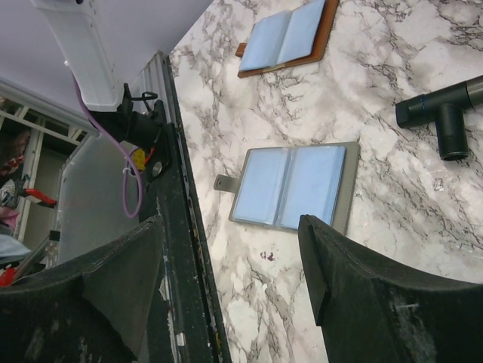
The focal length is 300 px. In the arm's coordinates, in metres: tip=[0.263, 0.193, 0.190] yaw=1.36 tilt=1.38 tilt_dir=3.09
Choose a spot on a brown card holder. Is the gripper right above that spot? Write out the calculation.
Brown card holder: pixel (321, 41)
Where the gripper would land: (360, 269)
Offset right in the picture ≈ 0.007 m, ignoring height (the point only appears left of the landing spot because of the viewpoint)
Offset up in the picture ≈ 0.288 m
Picture right, in the arm's axes = (cos(yaw), sin(yaw)) = (cos(1.36), sin(1.36)) = (0.209, 0.978)
Picture up, in the arm's axes = (-sin(yaw), cos(yaw)) = (-0.978, 0.209)
Move = offset right × picture right + offset up × picture up = 0.007 × (0.209, 0.978) + 0.288 × (-0.978, 0.209) = (-0.280, 0.067) m
Goal = tip + move = (0.263, 0.193) + (-0.280, 0.067) = (-0.017, 0.260) m
Length of the move = √((-0.280)² + 0.067²) = 0.288 m
Lined up (within 0.02 m)? 0.288 ≥ 0.02, so no
